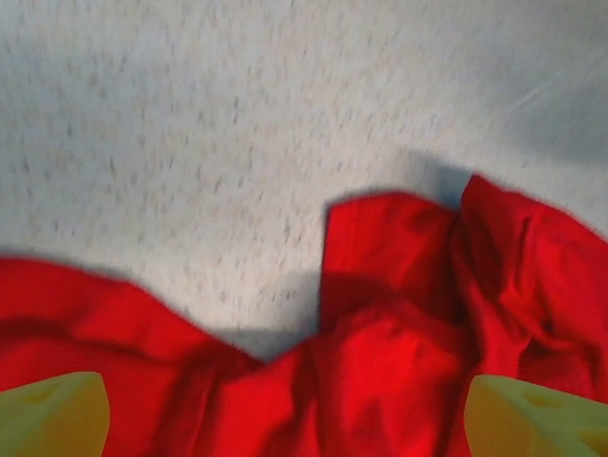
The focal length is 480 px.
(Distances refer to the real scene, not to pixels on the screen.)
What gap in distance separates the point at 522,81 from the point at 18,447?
0.501 m

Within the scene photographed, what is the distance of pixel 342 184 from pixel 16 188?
18.9 centimetres

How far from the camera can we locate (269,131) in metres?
0.295

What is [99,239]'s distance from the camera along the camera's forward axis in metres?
0.226

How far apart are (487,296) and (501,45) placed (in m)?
0.294

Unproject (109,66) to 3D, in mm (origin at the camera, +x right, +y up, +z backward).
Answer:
(-107, 89, -252)

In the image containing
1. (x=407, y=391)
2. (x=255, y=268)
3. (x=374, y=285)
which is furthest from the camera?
(x=374, y=285)

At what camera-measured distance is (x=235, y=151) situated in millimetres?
279

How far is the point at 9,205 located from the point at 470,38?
40.2 cm

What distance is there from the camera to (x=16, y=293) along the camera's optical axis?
19.9 cm

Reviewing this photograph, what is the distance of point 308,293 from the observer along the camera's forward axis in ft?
0.914

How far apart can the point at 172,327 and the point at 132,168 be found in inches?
3.34

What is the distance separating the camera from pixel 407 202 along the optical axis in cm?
32.3

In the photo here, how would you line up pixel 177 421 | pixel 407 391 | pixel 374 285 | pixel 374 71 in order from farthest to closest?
pixel 374 71, pixel 374 285, pixel 407 391, pixel 177 421

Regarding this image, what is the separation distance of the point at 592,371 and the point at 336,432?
0.507 feet

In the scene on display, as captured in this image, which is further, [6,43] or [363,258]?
[363,258]

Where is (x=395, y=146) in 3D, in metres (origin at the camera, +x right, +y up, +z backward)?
(0.066, 0.059, -0.348)

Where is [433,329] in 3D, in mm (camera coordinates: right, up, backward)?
(69, -54, -257)

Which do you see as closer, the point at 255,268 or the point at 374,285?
the point at 255,268

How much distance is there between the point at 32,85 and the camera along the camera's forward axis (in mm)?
229

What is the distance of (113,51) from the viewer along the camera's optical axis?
256 millimetres

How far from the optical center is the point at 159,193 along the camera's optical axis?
0.248 meters

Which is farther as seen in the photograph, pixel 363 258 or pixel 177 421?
pixel 363 258
